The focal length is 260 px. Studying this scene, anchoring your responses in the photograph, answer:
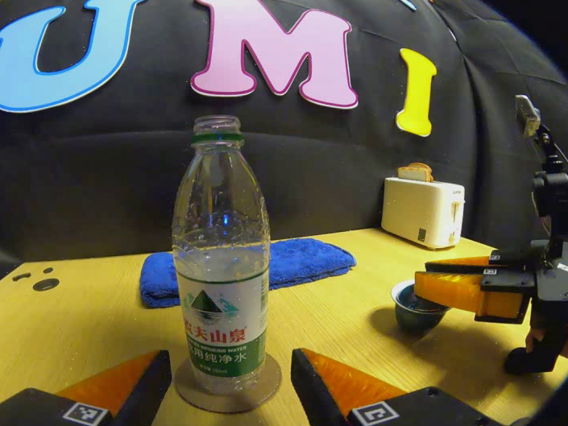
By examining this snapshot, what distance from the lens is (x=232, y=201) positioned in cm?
13.4

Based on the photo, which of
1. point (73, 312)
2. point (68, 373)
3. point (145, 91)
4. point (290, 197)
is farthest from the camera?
point (290, 197)

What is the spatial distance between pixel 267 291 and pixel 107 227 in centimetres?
36.4

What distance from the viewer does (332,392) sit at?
0.300 ft

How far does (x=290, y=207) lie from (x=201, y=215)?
386mm

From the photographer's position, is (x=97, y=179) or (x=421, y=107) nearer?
(x=97, y=179)

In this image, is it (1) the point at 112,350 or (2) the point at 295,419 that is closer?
(2) the point at 295,419

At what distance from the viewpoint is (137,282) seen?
1.118ft

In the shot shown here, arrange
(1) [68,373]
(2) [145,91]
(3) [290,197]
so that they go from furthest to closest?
(3) [290,197], (2) [145,91], (1) [68,373]

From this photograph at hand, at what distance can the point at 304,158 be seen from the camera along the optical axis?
0.489 meters

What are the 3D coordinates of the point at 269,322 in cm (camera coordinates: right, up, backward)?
(-1.2, -14.0, -27.3)

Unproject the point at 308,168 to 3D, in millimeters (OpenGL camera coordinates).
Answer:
(50, 97, -500)

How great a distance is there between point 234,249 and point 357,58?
560 mm

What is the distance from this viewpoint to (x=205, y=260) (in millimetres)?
131

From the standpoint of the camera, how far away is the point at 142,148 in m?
0.355

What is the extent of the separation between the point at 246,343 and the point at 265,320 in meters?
0.022

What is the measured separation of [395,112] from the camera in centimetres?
54.7

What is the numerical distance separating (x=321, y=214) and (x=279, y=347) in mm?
366

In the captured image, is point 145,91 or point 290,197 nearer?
point 145,91

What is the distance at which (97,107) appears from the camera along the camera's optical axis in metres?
0.295

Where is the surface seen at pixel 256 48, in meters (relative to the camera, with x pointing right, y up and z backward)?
(-0.027, 0.326, -0.366)

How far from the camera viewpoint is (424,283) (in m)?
0.244

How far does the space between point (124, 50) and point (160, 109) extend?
143 millimetres
